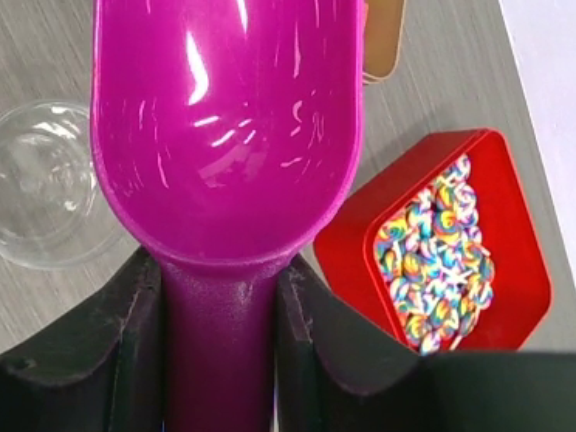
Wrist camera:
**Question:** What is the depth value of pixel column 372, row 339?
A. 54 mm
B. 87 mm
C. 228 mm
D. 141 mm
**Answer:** B

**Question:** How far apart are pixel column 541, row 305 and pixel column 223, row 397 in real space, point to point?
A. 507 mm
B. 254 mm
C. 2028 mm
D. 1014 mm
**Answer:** A

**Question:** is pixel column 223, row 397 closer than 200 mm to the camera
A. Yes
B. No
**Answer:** A

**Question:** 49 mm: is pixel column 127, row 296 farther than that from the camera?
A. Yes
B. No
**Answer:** A

